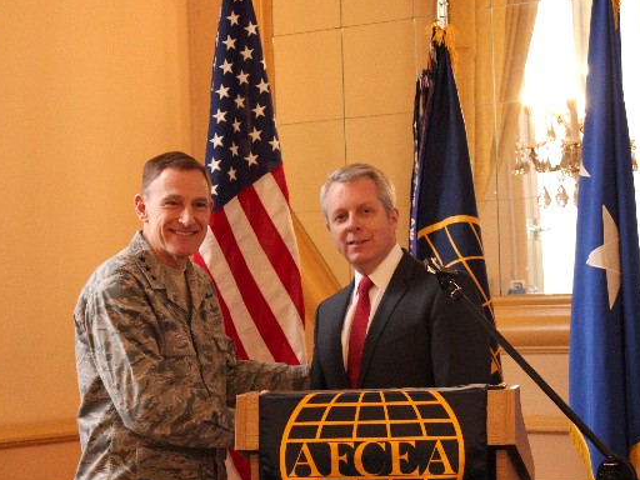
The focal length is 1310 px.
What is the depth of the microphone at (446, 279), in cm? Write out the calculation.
Opposite edges: (428, 258), (463, 298)
Physical span across the view ~ 10.9 cm
Apparent span = sqrt((463 - 428)**2 + (298 - 258)**2) = 53 px
Distance from the camera = focal length * physical span / apparent span = 1310 * 10.9 / 53 = 269.4 cm
